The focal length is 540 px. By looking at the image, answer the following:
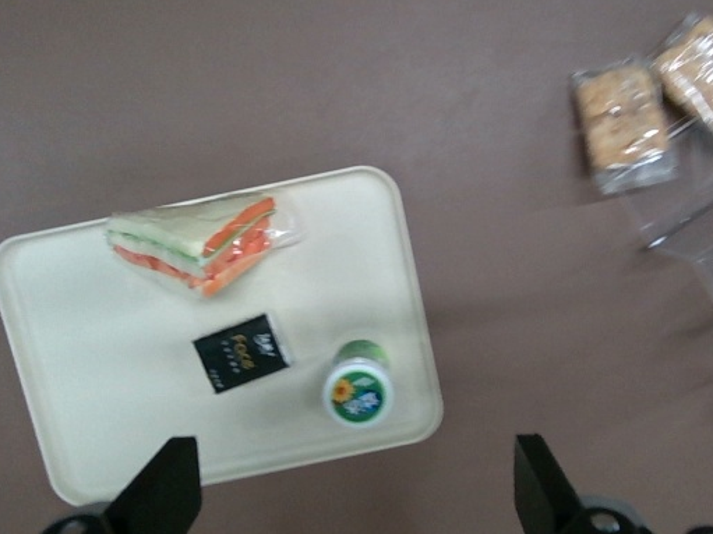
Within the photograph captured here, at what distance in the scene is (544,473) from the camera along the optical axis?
0.116 metres

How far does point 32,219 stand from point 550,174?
0.483 metres

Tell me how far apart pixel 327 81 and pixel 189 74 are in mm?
125

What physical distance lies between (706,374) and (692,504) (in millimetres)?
136

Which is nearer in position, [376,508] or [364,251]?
[364,251]

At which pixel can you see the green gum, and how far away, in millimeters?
(357, 391), 431 millimeters

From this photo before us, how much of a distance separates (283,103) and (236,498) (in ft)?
1.264

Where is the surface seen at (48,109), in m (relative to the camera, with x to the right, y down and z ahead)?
(-0.280, -0.144, 0.504)

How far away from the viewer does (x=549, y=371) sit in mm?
512

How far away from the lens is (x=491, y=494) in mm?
531

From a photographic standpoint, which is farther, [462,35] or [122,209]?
[122,209]

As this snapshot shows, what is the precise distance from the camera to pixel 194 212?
467 millimetres

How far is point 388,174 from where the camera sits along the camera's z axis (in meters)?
0.492

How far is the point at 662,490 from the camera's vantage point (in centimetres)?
52.2

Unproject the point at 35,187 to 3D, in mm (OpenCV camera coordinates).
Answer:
(-296, -74, 514)

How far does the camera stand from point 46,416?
0.541m

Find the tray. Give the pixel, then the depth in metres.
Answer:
(96, 368), 0.532 metres

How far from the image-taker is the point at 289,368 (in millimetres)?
523
